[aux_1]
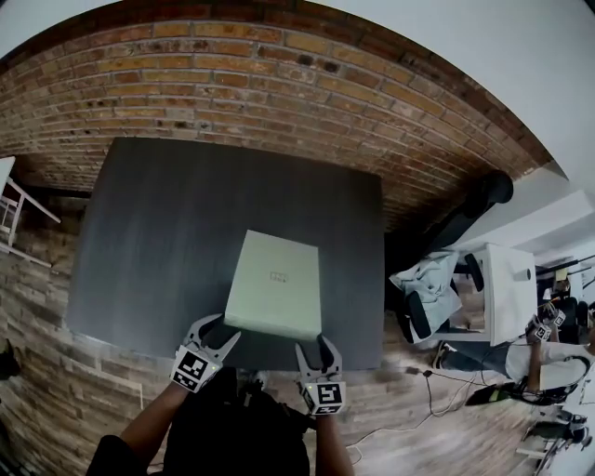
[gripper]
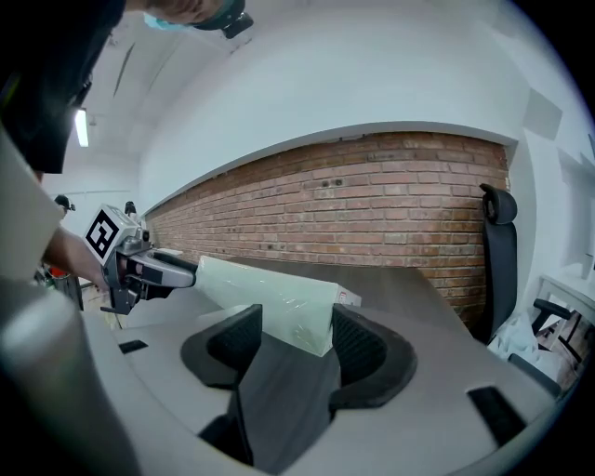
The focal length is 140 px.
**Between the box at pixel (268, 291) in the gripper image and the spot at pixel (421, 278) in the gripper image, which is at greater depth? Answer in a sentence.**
When the box at pixel (268, 291) in the gripper image and the spot at pixel (421, 278) in the gripper image are compared by camera distance, the farther is the spot at pixel (421, 278) in the gripper image.

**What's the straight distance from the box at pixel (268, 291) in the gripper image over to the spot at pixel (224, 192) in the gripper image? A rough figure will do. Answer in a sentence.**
The spot at pixel (224, 192) in the gripper image lies at a distance from the box at pixel (268, 291) in the gripper image of about 1162 millimeters.

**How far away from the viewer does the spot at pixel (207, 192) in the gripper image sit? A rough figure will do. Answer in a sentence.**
The spot at pixel (207, 192) in the gripper image lies at roughly 1157 millimeters from the camera.

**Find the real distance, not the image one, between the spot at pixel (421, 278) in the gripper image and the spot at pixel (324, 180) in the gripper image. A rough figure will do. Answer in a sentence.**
The straight-line distance between the spot at pixel (421, 278) in the gripper image and the spot at pixel (324, 180) in the gripper image is 662 millimeters.

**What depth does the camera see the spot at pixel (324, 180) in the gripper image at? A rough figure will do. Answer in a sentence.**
The spot at pixel (324, 180) in the gripper image is at a depth of 722 millimeters.

